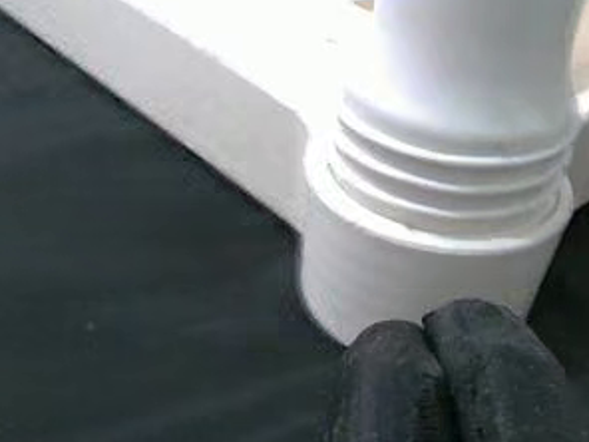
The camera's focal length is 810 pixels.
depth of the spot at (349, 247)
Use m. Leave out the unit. 0.148
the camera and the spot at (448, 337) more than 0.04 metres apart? yep
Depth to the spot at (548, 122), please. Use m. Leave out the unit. 0.136
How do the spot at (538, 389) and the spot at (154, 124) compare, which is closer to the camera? spot at (538, 389)
